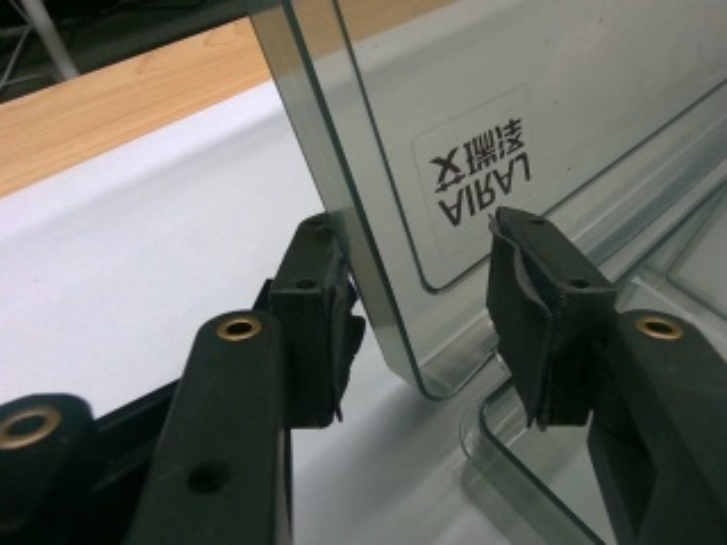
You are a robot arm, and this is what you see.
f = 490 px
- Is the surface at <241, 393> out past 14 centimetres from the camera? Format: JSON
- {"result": false}
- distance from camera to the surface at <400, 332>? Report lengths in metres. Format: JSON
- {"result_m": 0.102}
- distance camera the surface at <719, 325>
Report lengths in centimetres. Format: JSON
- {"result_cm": 13.9}
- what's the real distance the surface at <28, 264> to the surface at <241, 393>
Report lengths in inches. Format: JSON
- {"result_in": 5.5}
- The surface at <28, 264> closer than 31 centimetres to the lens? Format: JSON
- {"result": true}
